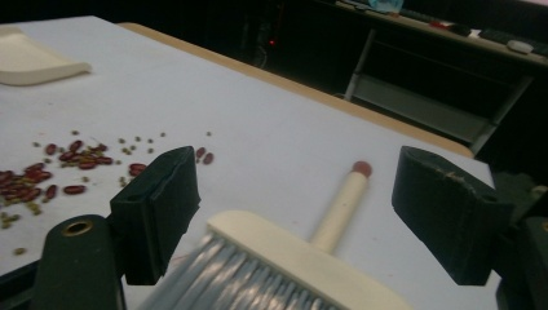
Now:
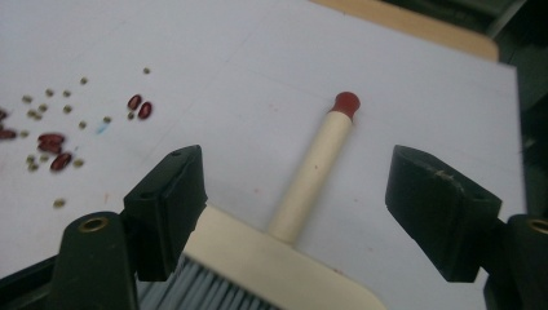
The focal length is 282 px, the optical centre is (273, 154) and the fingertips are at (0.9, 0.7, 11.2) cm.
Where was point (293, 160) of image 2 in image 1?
[323, 204]
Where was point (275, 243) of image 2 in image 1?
[319, 251]
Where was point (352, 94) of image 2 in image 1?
[366, 163]
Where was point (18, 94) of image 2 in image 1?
[115, 137]
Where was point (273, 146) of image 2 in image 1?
[307, 192]
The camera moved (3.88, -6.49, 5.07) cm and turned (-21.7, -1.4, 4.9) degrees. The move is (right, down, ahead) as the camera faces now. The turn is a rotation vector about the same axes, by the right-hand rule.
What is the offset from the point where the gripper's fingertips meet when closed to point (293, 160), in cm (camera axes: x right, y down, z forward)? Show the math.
In image 1: (323, 204)
Lens distortion: small
Without the rotation = (323, 204) rotated by (21.7, 1.4, -4.9) degrees = (330, 91)
Disparity in y = 91 − 160 = -69 px
Pixels from centre = 91 − 154 = -63 px
Depth = (focal length × move down − pixels from centre × move ahead) / disparity = (282 × (-6.49) − (-63) × 5.07) / (-69) = (-1830.18 − (-319.41)) / (-69) = -1510.77 / (-69) = 21.9 cm
Right of the camera = (x − centre x) × depth / focal length = (293 − 273) × 21.9 / 282 = 1.6 cm
Down from the camera = (y − centre y) × depth / focal length = (160 − 154) × 21.9 / 282 = 0.5 cm
Offset = (right, down, depth) − fingertips = (1.6, 0.5, 21.9) − (0.9, 0.7, 11.2) = (0.7, -0.2, 10.7) cm
Is that point where the fingertips would close? no
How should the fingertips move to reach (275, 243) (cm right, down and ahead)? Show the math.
In image 1: (319, 251)
Lens distortion: small
Without the rotation = (319, 251) rotated by (21.7, 1.4, -4.9) degrees = (327, 137)
Disparity in y = 137 − 243 = -106 px
Pixels from centre = 137 − 154 = -17 px
Depth = (focal length × move down − pixels from centre × move ahead) / disparity = (282 × (-6.49) − (-17) × 5.07) / (-106) = (-1830.18 − (-86.19)) / (-106) = -1743.99 / (-106) = 16.5 cm
Right of the camera = (x − centre x) × depth / focal length = (275 − 273) × 16.5 / 282 = 0.1 cm
Down from the camera = (y − centre y) × depth / focal length = (243 − 154) × 16.5 / 282 = 5.2 cm
Offset = (right, down, depth) − fingertips = (0.1, 5.2, 16.5) − (0.9, 0.7, 11.2) = (-0.8, 4.5, 5.3) cm
Is that point where the fingertips would close? no
